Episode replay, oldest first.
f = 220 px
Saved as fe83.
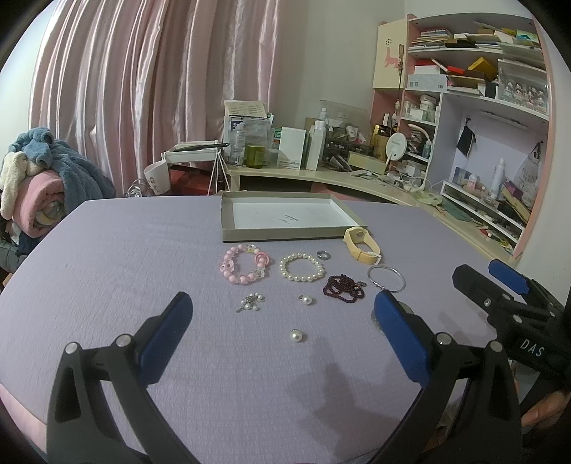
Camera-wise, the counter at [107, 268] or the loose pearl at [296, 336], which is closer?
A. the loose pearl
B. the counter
A
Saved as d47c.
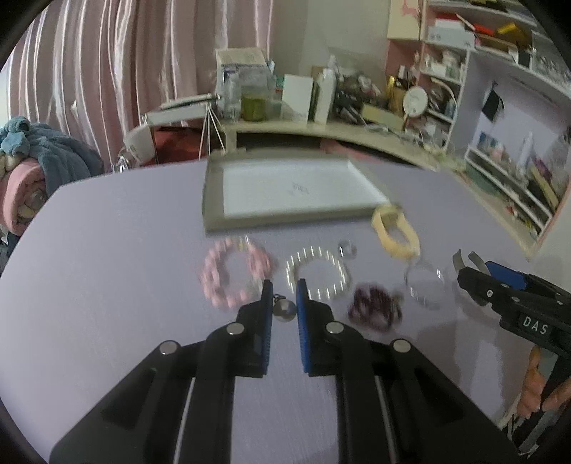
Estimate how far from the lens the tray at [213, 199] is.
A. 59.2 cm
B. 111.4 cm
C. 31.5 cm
C
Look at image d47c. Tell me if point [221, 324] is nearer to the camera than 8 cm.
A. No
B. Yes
A
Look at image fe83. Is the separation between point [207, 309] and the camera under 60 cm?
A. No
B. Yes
B
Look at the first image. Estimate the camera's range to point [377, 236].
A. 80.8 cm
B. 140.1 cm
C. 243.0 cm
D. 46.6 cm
D
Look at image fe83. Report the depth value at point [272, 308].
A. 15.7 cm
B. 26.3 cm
B
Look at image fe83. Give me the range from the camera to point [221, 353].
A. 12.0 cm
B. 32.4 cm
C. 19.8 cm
C
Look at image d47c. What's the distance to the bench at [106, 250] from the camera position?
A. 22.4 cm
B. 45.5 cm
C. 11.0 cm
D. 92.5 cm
A
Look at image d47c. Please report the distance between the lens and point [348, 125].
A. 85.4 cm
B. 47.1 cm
A
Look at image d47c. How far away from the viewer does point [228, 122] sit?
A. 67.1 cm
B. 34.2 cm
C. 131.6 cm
A
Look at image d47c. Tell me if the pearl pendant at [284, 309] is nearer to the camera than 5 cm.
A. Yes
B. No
B
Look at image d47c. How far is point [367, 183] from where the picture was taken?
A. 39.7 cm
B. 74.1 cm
A
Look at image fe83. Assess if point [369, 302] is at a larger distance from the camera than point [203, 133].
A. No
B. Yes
A
